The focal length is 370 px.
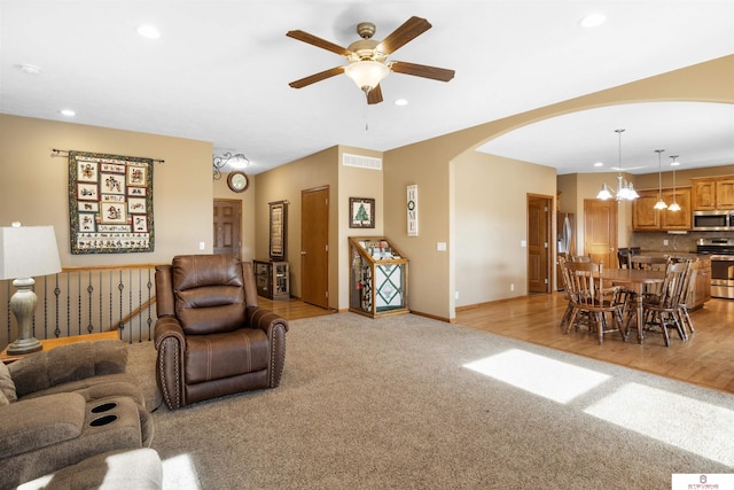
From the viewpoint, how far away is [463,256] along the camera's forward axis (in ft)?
21.1

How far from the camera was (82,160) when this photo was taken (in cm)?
475

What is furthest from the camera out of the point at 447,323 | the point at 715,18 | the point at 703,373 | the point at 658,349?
the point at 447,323

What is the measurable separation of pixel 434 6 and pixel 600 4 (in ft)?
3.43

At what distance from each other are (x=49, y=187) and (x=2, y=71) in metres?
1.71

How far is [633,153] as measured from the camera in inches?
262

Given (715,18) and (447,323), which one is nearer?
(715,18)

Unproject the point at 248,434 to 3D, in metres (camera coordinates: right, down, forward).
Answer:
(-0.77, 1.23, 2.44)

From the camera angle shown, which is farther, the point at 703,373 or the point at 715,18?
the point at 703,373

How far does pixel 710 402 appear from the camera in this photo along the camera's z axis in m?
2.86

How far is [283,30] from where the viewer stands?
2662 mm

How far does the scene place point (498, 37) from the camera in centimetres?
275

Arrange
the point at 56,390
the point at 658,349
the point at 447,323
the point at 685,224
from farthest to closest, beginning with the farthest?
1. the point at 685,224
2. the point at 447,323
3. the point at 658,349
4. the point at 56,390

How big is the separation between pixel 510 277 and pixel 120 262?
644cm

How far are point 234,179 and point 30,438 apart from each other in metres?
7.09

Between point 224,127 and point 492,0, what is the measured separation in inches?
151

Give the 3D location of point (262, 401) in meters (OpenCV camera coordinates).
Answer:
(-0.82, 1.22, 2.93)

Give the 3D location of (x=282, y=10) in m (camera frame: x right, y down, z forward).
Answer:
(-0.54, -1.51, 2.42)

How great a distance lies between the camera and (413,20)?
1.98 m

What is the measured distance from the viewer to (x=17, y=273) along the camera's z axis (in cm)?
247

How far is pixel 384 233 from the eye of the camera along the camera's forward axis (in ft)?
21.7

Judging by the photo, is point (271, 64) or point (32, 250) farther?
point (271, 64)

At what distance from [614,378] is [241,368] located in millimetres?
3217
